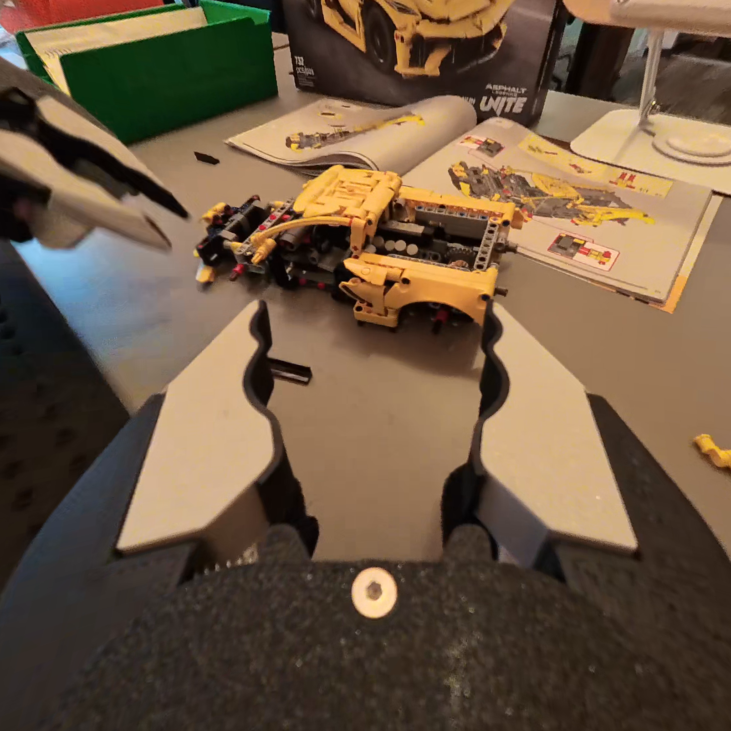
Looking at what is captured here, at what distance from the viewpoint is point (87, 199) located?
0.718ft

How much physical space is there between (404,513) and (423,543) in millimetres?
16

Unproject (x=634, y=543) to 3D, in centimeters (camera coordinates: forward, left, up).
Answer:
(5.9, -4.3, -2.8)

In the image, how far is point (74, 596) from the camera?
0.057 meters

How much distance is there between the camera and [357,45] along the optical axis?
0.479 metres

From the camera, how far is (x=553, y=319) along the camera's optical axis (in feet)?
0.820

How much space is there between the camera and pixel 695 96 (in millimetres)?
2100

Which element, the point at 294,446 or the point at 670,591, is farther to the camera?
the point at 294,446

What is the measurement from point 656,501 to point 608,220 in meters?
0.334

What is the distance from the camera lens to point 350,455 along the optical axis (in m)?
0.204

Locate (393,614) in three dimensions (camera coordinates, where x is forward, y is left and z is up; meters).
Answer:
(0.050, -0.004, -0.032)

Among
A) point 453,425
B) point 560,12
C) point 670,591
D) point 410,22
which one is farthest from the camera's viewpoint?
point 410,22

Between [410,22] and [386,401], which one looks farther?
[410,22]

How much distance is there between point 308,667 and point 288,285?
0.264 m

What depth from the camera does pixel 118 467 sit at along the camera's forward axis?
0.245 ft

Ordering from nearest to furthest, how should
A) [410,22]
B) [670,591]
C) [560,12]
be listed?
[670,591], [560,12], [410,22]

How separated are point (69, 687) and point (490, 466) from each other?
67 millimetres

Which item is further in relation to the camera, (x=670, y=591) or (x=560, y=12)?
(x=560, y=12)

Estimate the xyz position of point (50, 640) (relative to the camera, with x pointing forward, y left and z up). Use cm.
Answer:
(5.3, 4.1, -3.6)

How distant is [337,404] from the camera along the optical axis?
0.224m

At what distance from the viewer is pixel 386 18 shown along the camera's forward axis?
437 mm

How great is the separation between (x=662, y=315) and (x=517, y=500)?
0.850 feet

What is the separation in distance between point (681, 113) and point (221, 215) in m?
2.920
